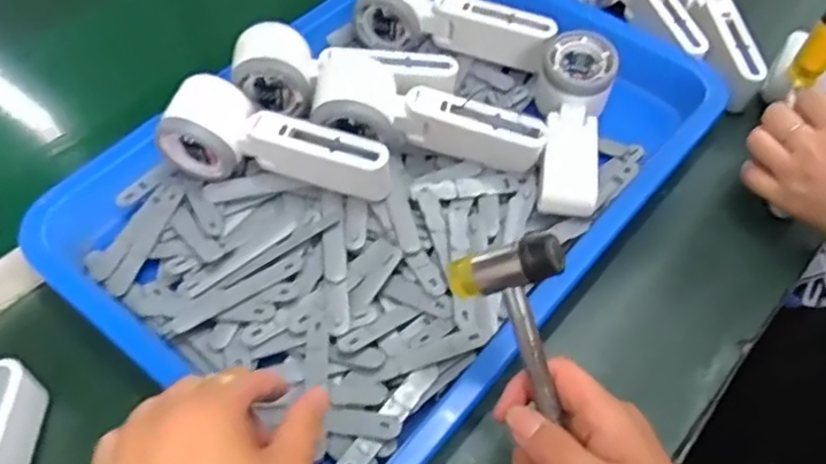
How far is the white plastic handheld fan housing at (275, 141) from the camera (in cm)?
47.8
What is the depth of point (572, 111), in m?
0.489
